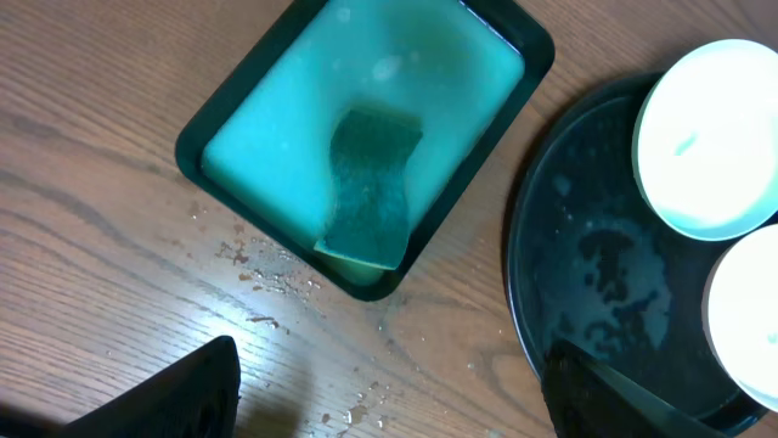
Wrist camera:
Carrying the black tray @ 601,262 to the sponge means a horizontal move to the left in the frame.
The answer for where the sponge is vertically in the image relative to the black tray @ 601,262 is up.
